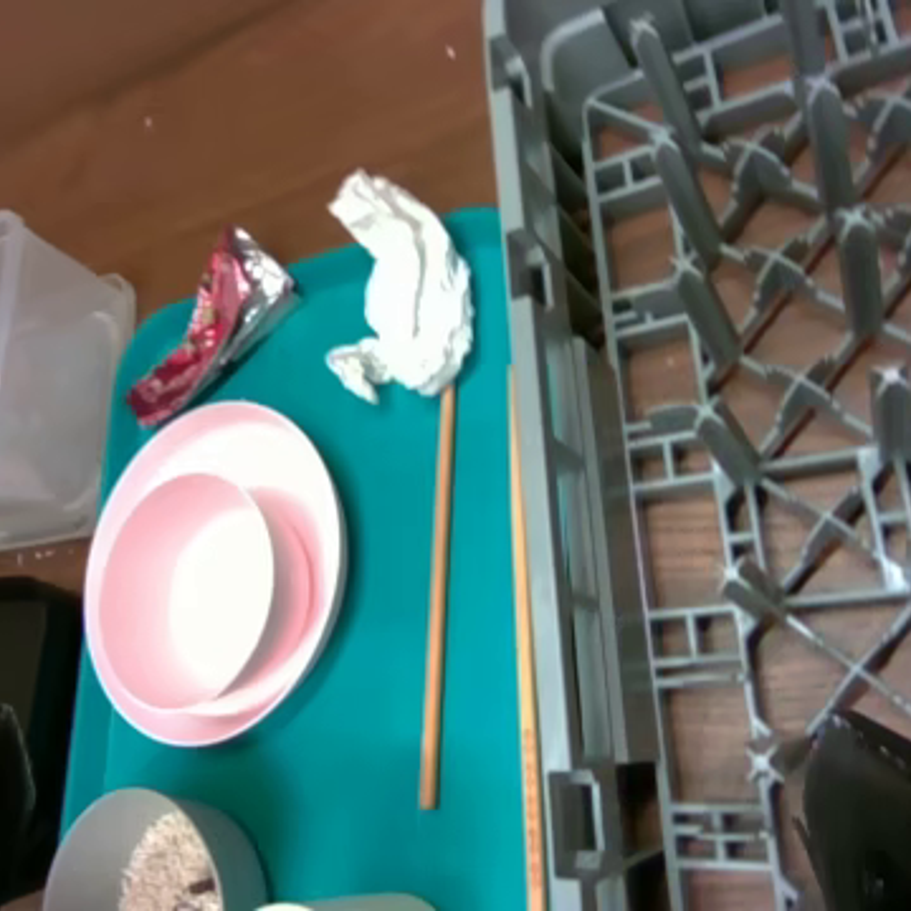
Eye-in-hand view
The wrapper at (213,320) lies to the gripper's left.
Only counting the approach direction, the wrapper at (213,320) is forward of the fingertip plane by 417 millimeters.
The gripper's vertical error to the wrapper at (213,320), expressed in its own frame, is 63 millimeters down.
